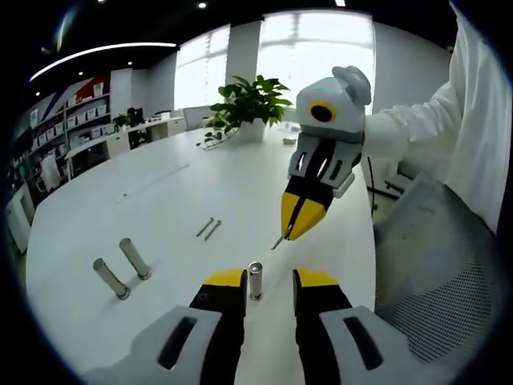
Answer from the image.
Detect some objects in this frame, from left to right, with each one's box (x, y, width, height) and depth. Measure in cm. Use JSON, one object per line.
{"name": "silver metal cylinder", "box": [119, 238, 32, 42], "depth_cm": 17.2}
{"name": "gray mesh chair", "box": [184, 106, 29, 26], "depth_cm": 148.6}
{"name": "green potted plant", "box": [204, 75, 88, 71], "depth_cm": 75.7}
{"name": "silver metal cylinder", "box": [248, 261, 15, 40], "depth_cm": 15.3}

